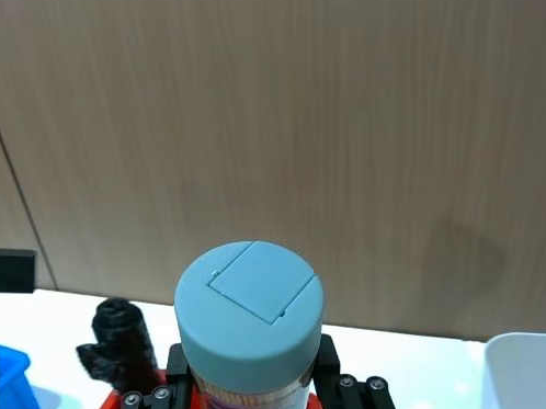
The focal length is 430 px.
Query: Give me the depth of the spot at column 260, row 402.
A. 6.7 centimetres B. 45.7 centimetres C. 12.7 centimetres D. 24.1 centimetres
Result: C.
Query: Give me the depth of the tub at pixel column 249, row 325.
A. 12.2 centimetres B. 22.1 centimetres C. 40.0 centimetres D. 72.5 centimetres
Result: A.
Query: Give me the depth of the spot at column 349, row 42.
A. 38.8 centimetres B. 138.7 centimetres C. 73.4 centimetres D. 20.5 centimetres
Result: A.
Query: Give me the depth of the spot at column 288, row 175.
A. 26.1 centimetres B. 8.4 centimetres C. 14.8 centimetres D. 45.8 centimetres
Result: D.
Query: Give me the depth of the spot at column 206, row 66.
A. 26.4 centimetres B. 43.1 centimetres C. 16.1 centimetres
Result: B.
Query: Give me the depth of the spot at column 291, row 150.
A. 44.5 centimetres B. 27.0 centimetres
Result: A.
